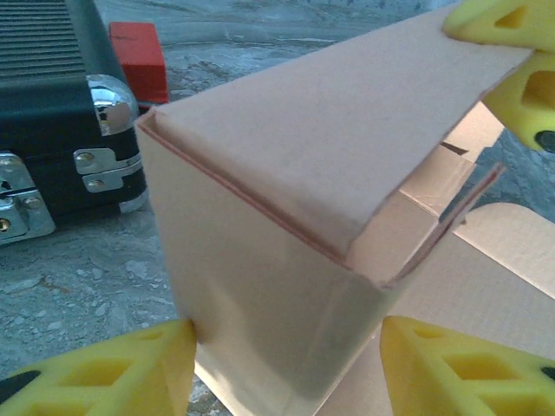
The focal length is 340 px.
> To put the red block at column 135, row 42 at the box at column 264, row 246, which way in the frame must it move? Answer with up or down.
down
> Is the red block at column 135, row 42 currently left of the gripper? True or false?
true
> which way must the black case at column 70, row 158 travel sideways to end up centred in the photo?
right
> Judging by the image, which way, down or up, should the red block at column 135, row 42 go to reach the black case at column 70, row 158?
down
